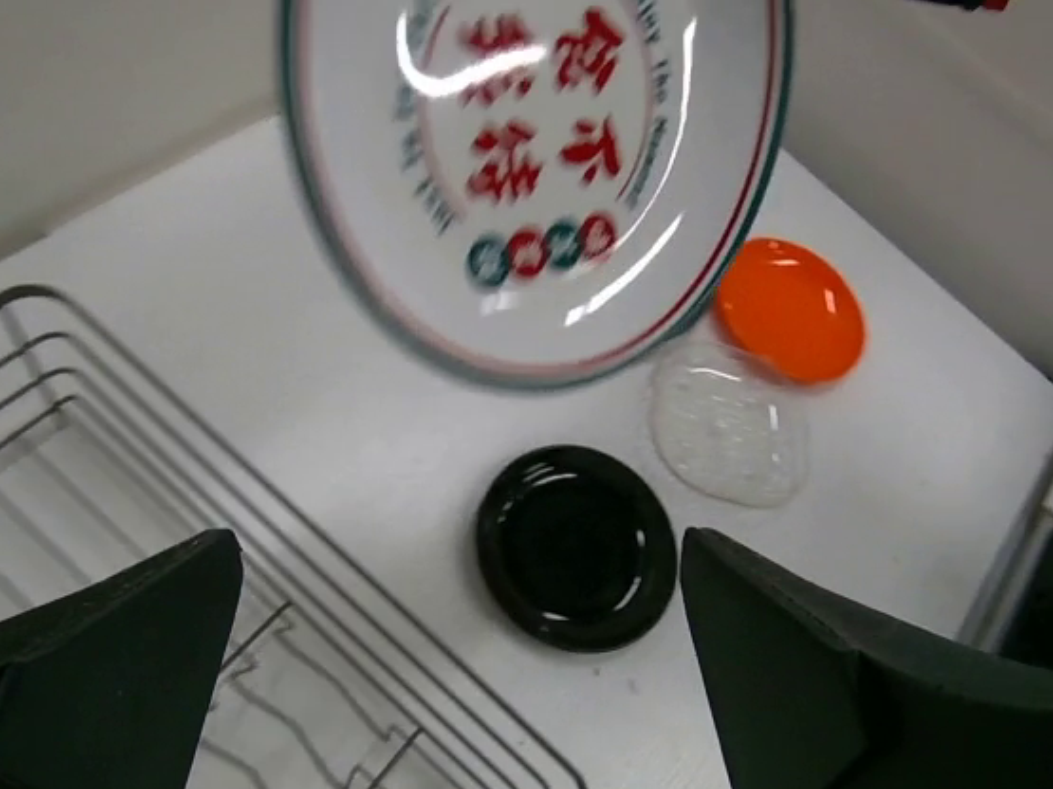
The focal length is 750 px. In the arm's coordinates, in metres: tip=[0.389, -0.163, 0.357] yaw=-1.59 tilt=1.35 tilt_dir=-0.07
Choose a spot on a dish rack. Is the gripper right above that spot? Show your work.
Dish rack: pixel (367, 774)
Spot straight below the gripper: (340, 730)
Gap right in the picture ≈ 0.018 m
Gap up in the picture ≈ -0.026 m
Picture right, in the arm's axes = (cos(yaw), sin(yaw)) = (cos(-1.59), sin(-1.59)) = (-0.019, -1.000)
Picture up, in the arm's axes = (-sin(yaw), cos(yaw)) = (1.000, -0.019)
Move = gap right * picture right + gap up * picture up = 0.018 * (-0.019, -1.000) + (-0.026) * (1.000, -0.019) = (-0.026, -0.018) m
Goal = tip + move = (0.389, -0.163) + (-0.026, -0.018) = (0.363, -0.181) m
Distance to move = sqrt((-0.026)^2 + (-0.018)^2) = 0.032 m
Lined up (within 0.02 m)? 0.032 >= 0.02, so no
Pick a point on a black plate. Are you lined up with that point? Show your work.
Black plate: pixel (577, 543)
Spot straight below the gripper: (340, 730)
Gap right in the picture ≈ 0.156 m
Gap up in the picture ≈ 0.128 m
Picture right, in the arm's axes = (cos(yaw), sin(yaw)) = (cos(-1.59), sin(-1.59)) = (-0.019, -1.000)
Picture up, in the arm's axes = (-sin(yaw), cos(yaw)) = (1.000, -0.019)
Move = gap right * picture right + gap up * picture up = 0.156 * (-0.019, -1.000) + 0.128 * (1.000, -0.019) = (0.125, -0.158) m
Goal = tip + move = (0.389, -0.163) + (0.125, -0.158) = (0.514, -0.321) m
Distance to move = sqrt(0.125^2 + (-0.158)^2) = 0.201 m
Lined up (within 0.02 m)? 0.201 >= 0.02, so no
